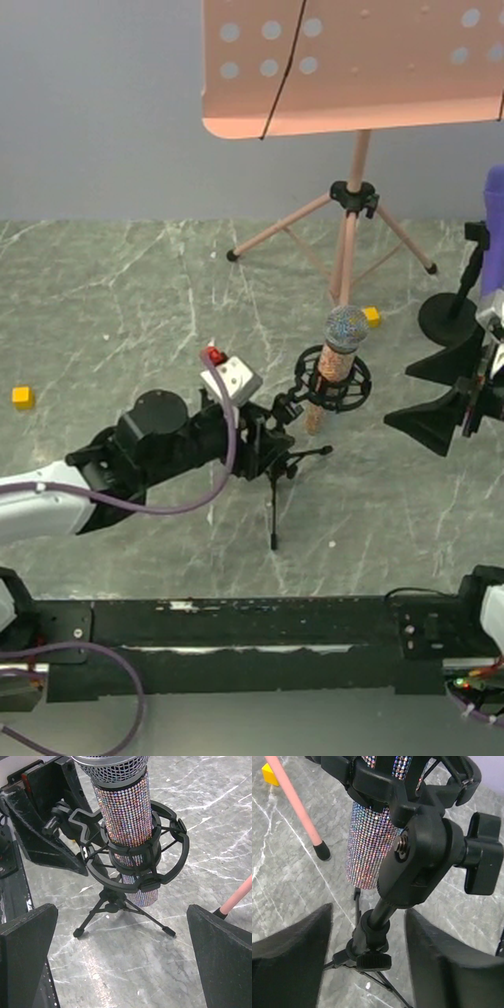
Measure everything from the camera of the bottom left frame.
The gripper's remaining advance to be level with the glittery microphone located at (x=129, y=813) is 52 mm.
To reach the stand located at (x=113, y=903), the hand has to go left.
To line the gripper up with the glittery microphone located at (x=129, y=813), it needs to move 6 mm to the right.
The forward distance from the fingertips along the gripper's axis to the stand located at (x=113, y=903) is 129 mm.
